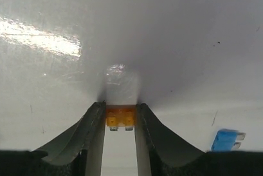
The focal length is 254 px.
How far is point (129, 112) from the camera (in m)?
0.150
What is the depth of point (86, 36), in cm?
12.3
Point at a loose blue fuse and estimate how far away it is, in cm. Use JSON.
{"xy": [228, 140], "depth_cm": 16.6}
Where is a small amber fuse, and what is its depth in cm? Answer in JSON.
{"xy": [120, 116], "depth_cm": 15.0}
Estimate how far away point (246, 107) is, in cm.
15.1
